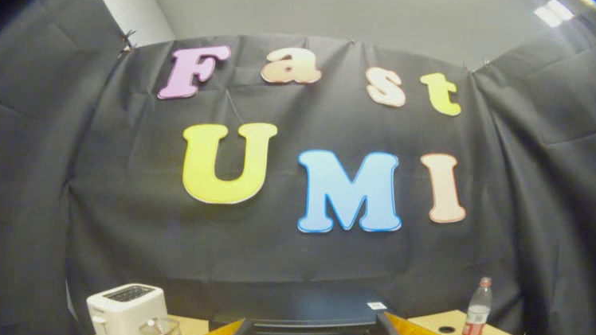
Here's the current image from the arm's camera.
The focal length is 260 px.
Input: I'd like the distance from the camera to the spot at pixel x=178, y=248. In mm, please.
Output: 766mm from the camera.
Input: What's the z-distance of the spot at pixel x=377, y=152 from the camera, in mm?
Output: It's about 952mm away.
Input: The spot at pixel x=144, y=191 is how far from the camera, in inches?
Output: I'd say 31.9in.
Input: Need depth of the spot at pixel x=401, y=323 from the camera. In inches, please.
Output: The depth is 4.3in.
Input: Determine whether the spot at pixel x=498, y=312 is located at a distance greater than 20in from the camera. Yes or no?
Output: yes
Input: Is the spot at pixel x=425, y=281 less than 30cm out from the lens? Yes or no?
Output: no
